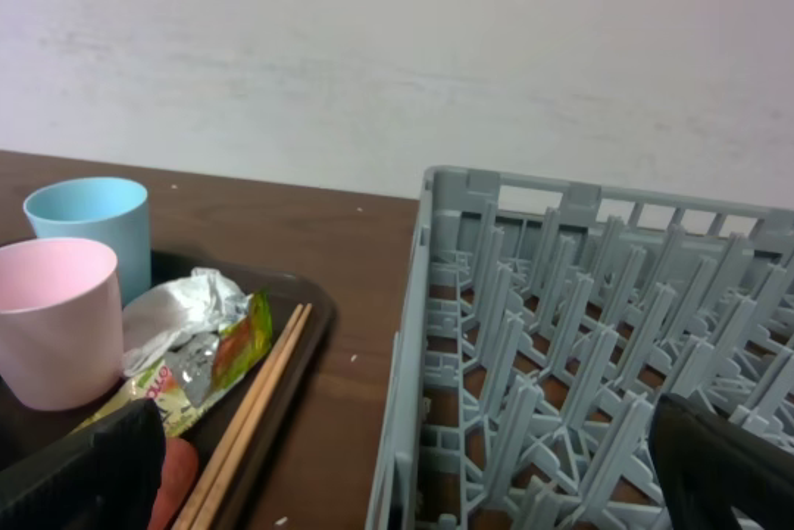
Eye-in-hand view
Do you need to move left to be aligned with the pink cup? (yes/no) yes
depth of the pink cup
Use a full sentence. Looking through the camera, the pink cup is about 28.8 cm away.
